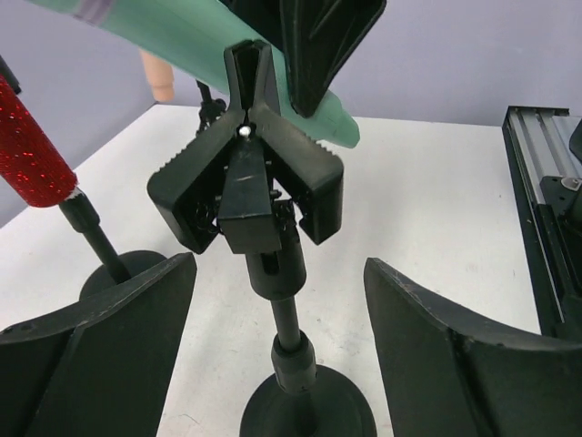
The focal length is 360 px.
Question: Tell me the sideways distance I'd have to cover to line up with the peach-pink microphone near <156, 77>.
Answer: 15.4cm to the left

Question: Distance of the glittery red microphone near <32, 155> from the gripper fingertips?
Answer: About 20.1cm

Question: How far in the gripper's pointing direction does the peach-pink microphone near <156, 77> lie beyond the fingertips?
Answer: About 31.0cm

